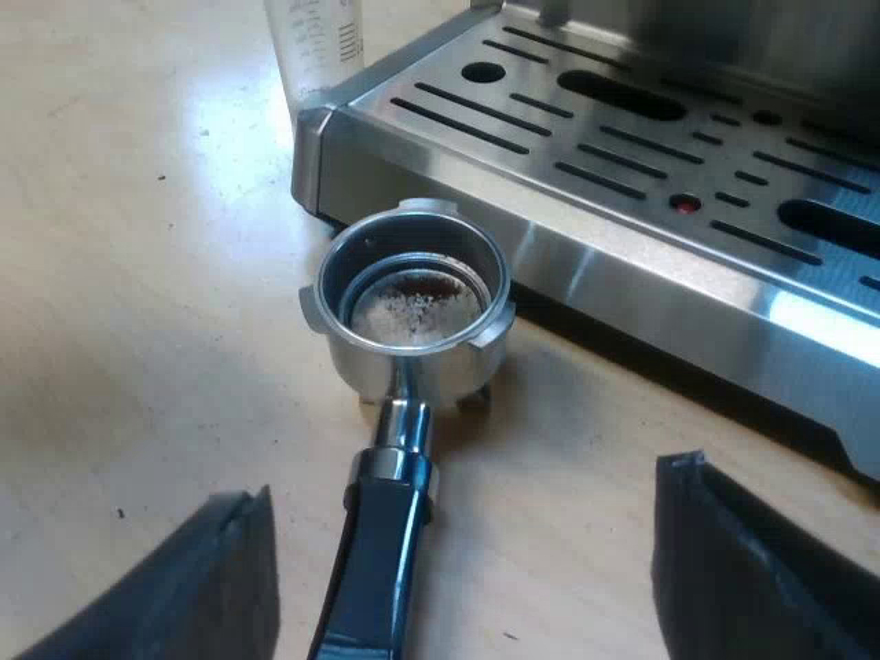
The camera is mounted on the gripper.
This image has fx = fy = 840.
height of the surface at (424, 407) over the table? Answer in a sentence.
Measured up from the table, the surface at (424, 407) is at 0.038 m.
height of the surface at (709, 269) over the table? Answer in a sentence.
Relative to the table, the height of the surface at (709, 269) is 0.055 m.
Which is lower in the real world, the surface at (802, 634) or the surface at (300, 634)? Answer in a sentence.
Of the surface at (802, 634) and the surface at (300, 634), the surface at (300, 634) is lower.
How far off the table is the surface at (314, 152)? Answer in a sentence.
Relative to the table, the height of the surface at (314, 152) is 0.043 m.
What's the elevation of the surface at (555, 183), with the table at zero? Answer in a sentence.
The surface at (555, 183) is 0.056 m above the table.
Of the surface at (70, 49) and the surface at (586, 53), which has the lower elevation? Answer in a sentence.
Of the surface at (70, 49) and the surface at (586, 53), the surface at (70, 49) is lower.
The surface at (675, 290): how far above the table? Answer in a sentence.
Measured up from the table, the surface at (675, 290) is at 0.048 m.
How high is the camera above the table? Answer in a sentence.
The lens's height over the table is 0.228 m.
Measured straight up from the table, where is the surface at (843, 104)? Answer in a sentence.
Measured up from the table, the surface at (843, 104) is at 0.058 m.
